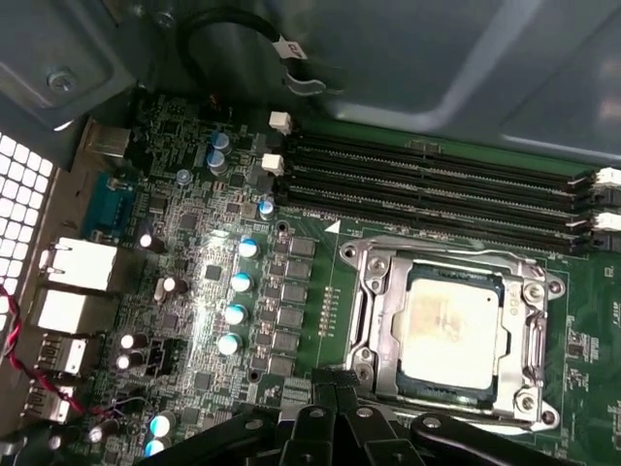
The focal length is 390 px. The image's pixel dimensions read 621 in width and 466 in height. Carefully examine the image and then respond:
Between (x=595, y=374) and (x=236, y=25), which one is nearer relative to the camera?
(x=236, y=25)

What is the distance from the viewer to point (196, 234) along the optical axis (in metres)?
0.17

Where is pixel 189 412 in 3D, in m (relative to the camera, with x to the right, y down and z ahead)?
(-0.051, 0.073, 0.160)

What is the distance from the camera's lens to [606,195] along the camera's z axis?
165 millimetres

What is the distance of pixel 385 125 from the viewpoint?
0.617ft

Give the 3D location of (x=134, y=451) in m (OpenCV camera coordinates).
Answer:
(-0.073, 0.088, 0.157)

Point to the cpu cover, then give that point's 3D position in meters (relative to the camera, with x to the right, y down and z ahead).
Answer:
(363, 300), at (0.023, 0.027, 0.166)

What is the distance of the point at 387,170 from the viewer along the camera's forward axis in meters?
0.18

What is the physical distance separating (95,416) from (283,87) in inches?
6.31

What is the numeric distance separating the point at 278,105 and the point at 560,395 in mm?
182

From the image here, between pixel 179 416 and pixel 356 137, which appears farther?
pixel 356 137

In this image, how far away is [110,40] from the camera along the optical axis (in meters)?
0.12

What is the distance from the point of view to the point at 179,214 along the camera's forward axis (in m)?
0.18

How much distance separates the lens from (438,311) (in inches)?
6.39

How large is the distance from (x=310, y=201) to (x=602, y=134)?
0.426 ft

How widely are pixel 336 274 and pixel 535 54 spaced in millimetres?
110

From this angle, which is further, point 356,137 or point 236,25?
point 356,137

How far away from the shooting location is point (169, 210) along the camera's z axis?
17.7 centimetres
